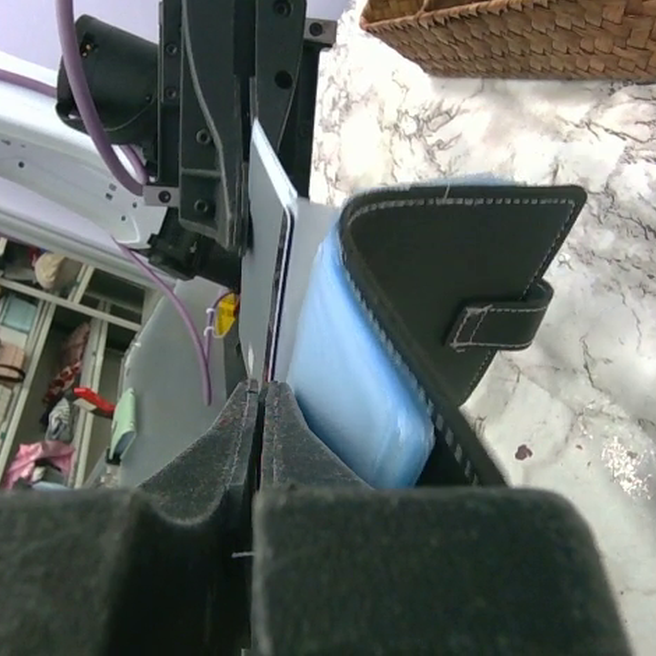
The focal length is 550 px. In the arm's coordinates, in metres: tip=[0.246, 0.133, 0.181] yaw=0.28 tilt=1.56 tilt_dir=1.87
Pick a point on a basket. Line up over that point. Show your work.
Basket: at (641, 34)
Where the gripper would land: (625, 516)
Error right in the image ≈ 0.108 m
Error up in the image ≈ 0.180 m
Image right, in the arm's axes = (cos(yaw), sin(yaw)) = (cos(0.28), sin(0.28)) = (0.961, 0.276)
Image up, in the arm's axes = (-sin(yaw), cos(yaw)) = (-0.276, 0.961)
Move = error right * image right + error up * image up = 0.108 * (0.961, 0.276) + 0.180 * (-0.276, 0.961) = (0.054, 0.203) m
New position = tip + move = (0.246, 0.133) + (0.054, 0.203) = (0.300, 0.336) m
Distance to move = sqrt(0.054^2 + 0.203^2) = 0.210 m
Already lined up (within 0.02 m)? 0.210 >= 0.02, so no
